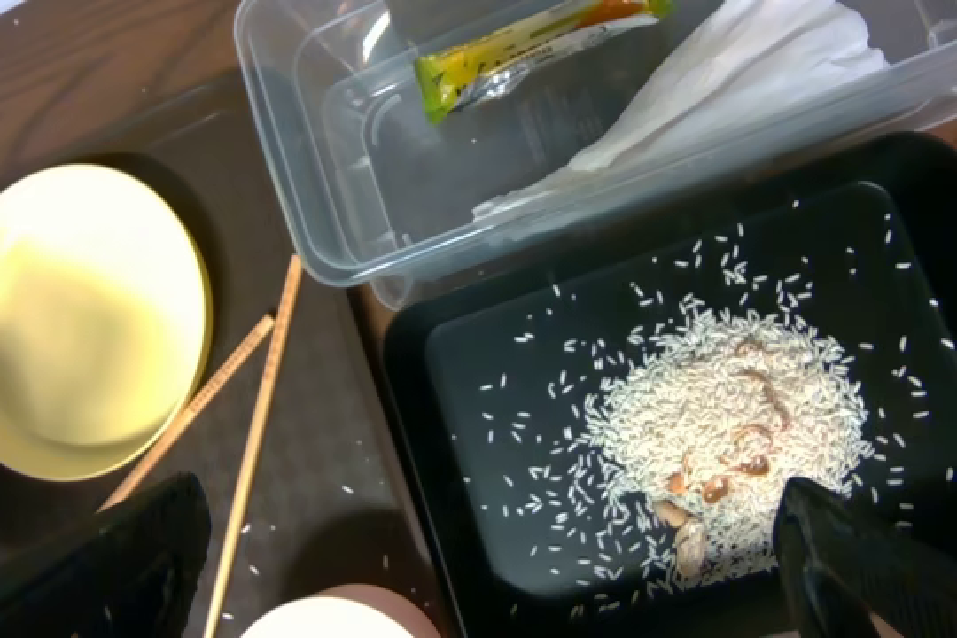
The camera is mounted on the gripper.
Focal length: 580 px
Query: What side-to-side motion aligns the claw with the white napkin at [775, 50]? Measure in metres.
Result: That's 0.140m right.
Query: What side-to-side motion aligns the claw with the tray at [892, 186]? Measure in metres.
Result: That's 0.196m right.
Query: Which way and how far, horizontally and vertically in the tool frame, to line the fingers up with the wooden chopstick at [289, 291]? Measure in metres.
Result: It's 0.114m left and 0.053m down.
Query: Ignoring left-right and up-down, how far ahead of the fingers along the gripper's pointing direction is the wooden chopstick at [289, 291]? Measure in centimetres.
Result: Estimated 23.6cm.
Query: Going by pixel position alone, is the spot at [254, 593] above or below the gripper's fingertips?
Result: In the image, the spot at [254, 593] is below the gripper's fingertips.
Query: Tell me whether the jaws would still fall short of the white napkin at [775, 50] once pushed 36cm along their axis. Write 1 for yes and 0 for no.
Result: 0
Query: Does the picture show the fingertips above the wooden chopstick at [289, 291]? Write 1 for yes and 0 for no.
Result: 0.
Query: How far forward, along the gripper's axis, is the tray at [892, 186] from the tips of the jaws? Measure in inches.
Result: Something like 8.1in.
